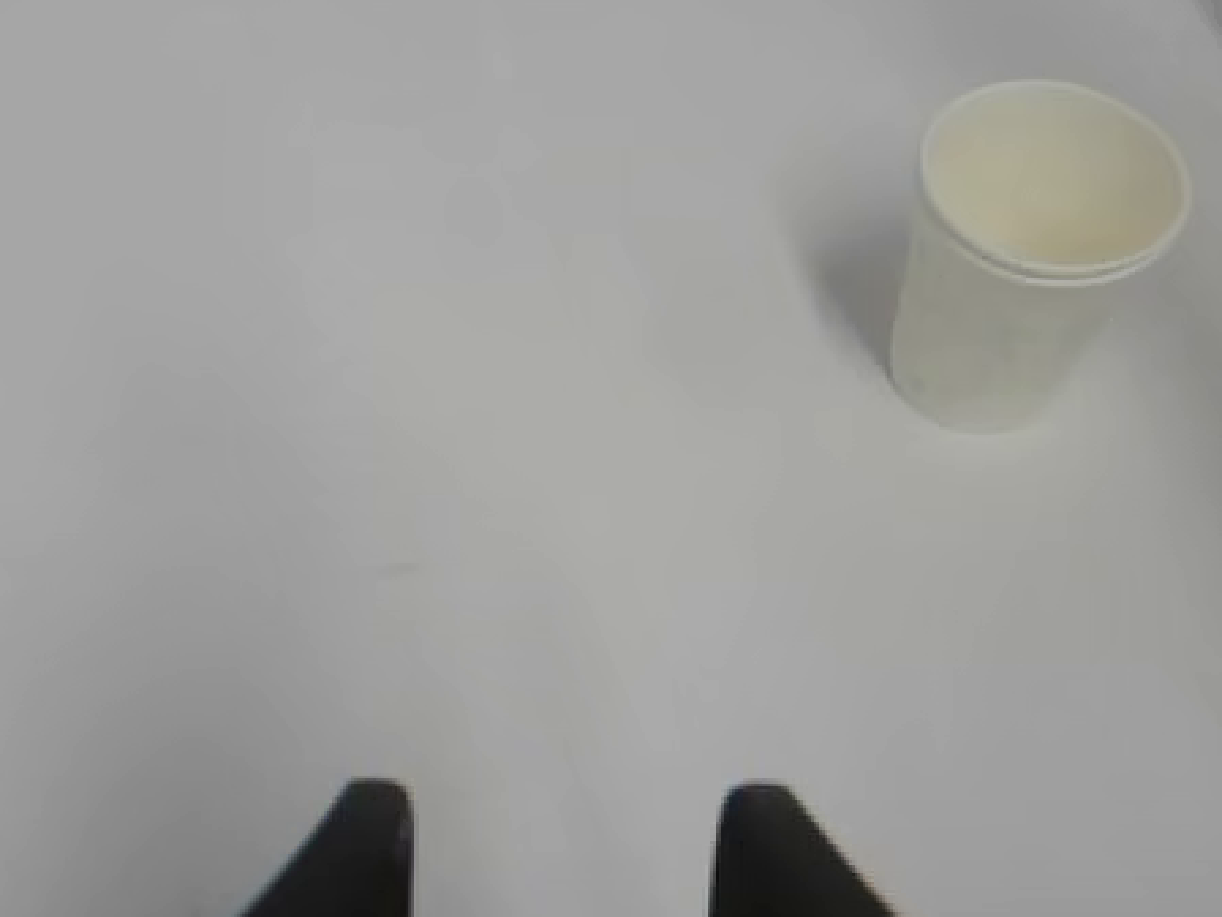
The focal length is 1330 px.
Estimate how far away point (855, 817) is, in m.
0.338
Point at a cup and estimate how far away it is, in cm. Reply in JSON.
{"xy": [1057, 197], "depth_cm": 39.2}
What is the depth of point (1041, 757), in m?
0.347
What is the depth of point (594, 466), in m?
0.398
